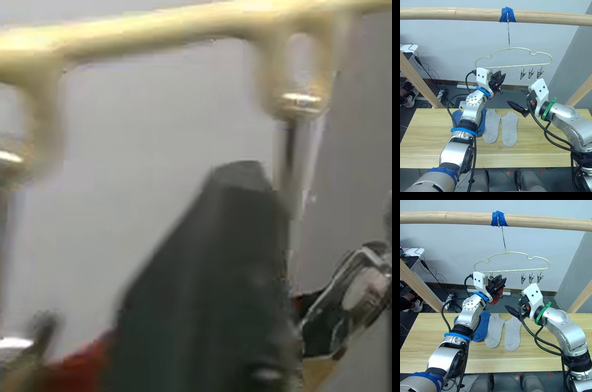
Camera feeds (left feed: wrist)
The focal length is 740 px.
Compute the depth of point (123, 308) in camera coordinates. Use cm. Answer: 7.6 centimetres
From point (314, 8), how far is point (123, 308) in cm? Answer: 7.0 centimetres
How far is point (64, 40) located from point (258, 34) in cm? Answer: 3.1 centimetres
What's the z-distance of point (14, 42) from the camera in cm? Answer: 11.2 centimetres
